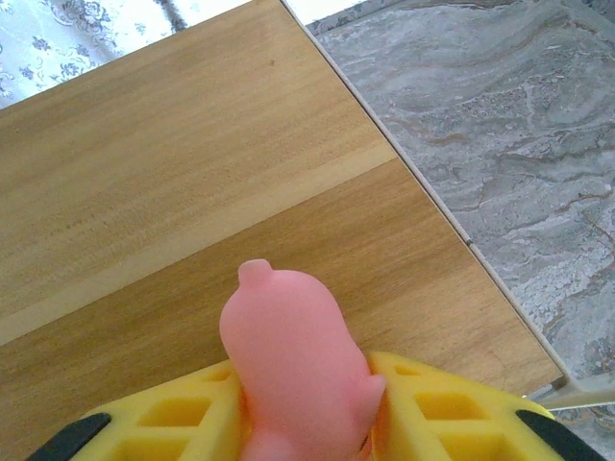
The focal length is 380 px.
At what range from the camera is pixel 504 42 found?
36.3 cm

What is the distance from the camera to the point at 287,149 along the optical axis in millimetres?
137

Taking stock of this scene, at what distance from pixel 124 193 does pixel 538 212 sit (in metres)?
0.281

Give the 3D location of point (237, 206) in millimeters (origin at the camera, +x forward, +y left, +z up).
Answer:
(130, 24, 9)

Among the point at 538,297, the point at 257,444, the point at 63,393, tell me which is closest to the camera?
the point at 257,444

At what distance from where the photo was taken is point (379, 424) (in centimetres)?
7.7

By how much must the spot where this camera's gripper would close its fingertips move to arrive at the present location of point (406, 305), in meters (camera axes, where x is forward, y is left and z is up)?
(0.012, -0.026, 0.014)

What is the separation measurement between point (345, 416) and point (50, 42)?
17.17 inches

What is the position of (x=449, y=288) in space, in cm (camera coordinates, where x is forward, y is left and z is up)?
(10.5, -4.0, -1.6)

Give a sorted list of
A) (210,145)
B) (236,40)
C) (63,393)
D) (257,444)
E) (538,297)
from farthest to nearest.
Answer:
(538,297), (236,40), (210,145), (63,393), (257,444)

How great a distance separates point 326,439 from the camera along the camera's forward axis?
6.8 cm

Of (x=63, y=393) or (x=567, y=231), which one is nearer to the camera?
(x=63, y=393)

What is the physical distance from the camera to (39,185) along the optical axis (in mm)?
149

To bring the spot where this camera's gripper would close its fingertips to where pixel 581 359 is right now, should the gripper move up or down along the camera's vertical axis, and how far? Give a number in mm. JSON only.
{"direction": "down", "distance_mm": 46}

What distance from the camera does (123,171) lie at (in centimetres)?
14.5

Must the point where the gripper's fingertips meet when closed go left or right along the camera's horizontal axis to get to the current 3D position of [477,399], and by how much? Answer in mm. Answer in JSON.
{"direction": "right", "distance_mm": 29}

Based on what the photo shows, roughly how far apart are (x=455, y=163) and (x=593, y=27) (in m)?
0.208

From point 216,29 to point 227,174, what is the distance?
0.284ft

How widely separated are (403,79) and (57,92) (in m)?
0.293

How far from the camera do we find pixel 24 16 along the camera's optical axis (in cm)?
34.1

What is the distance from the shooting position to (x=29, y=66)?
35.6 cm

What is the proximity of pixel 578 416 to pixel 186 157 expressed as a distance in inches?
10.27

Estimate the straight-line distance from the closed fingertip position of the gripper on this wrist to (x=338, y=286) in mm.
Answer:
27

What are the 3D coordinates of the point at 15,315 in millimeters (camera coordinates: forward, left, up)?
(124, 98, -28)

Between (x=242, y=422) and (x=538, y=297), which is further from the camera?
(x=538, y=297)

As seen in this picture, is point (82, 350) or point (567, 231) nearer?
point (82, 350)

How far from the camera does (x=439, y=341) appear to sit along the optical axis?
0.327ft
